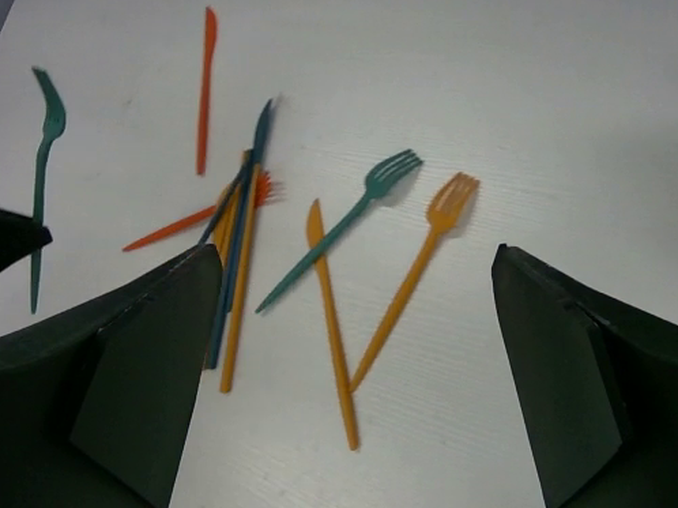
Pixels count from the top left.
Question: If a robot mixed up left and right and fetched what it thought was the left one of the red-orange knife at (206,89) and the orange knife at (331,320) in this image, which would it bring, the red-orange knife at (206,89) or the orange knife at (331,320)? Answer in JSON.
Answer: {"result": "the orange knife"}

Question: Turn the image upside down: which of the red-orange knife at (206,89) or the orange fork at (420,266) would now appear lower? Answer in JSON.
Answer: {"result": "the red-orange knife"}

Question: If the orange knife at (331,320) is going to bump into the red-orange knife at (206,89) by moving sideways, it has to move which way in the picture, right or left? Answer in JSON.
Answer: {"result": "left"}

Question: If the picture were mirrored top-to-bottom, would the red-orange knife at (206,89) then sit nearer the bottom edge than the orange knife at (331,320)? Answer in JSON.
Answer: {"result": "yes"}

